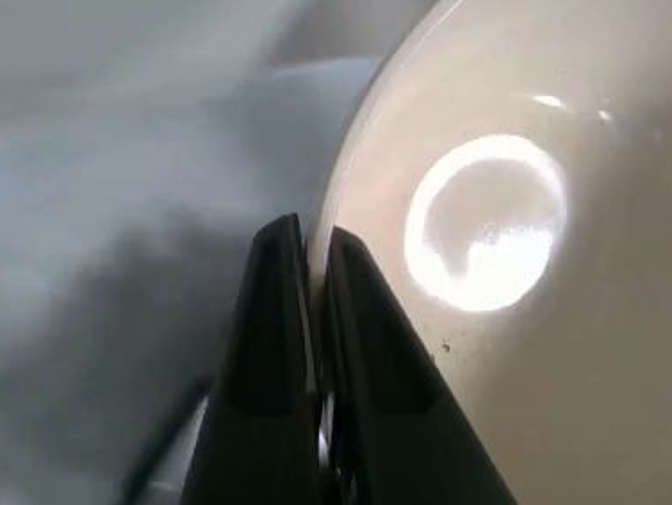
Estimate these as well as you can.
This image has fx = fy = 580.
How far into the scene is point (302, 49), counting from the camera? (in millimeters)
546 millimeters

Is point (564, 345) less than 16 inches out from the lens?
yes

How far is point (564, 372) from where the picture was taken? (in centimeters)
17.7 centimeters

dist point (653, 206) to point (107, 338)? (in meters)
0.586 meters

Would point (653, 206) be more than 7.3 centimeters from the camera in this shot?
yes

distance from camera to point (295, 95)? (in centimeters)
67.0 centimeters

